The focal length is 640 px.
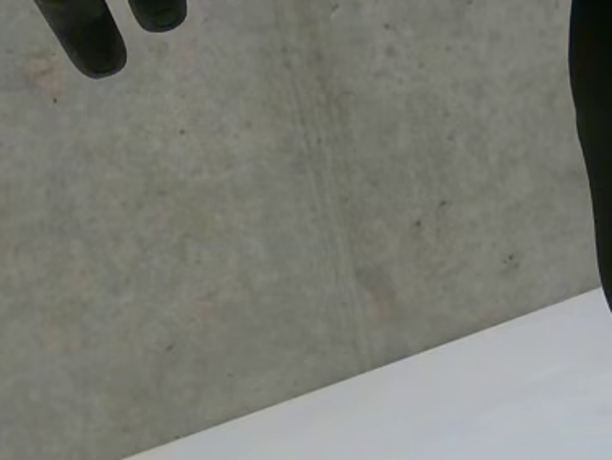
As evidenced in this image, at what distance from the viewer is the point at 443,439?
0.554 m

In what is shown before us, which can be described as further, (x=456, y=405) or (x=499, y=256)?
(x=499, y=256)

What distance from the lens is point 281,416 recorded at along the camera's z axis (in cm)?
69.5

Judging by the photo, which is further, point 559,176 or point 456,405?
point 559,176

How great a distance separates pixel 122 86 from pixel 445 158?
1.199 feet

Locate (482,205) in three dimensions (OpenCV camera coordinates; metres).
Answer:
(0.217, -0.030, 0.766)

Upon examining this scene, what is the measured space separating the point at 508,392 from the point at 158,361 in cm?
36.5

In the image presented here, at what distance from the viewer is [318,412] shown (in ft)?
2.228

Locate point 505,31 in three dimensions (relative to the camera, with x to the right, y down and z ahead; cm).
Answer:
(24.0, -23.8, 74.6)

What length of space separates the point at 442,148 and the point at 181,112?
30.0cm

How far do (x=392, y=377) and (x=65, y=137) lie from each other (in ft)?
1.403

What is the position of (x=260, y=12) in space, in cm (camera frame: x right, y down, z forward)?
(-4.7, -22.9, 67.6)

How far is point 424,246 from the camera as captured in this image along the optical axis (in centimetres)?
75.2

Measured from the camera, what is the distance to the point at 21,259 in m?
0.649

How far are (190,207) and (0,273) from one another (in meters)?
0.193

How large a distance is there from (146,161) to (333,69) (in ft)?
0.732

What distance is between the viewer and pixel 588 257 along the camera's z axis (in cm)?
81.2

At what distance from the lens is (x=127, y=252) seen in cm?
67.3

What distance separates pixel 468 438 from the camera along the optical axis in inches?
21.49

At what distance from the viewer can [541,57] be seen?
0.761 m
